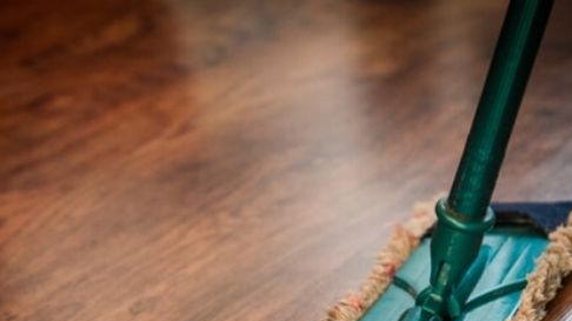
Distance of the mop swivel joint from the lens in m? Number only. 1.47
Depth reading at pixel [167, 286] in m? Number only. 1.63
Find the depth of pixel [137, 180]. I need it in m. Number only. 1.87
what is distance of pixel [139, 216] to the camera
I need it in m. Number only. 1.78
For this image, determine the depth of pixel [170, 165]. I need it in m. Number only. 1.90
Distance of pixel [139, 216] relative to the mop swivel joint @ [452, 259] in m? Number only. 0.42
